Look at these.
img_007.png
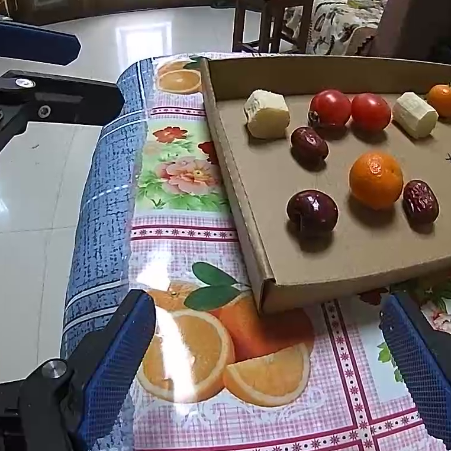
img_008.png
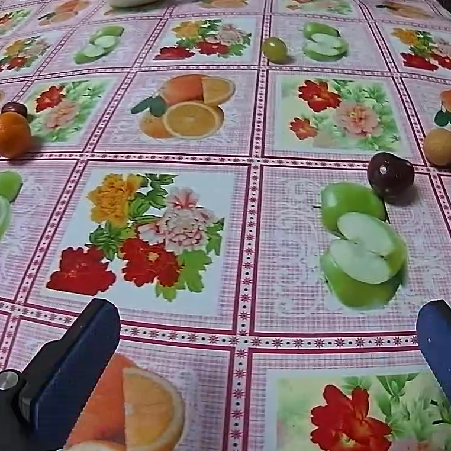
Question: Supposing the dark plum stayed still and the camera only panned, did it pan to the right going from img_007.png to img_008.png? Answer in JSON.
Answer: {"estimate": "no"}

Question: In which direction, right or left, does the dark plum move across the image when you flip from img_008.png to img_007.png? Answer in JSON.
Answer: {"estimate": "left"}

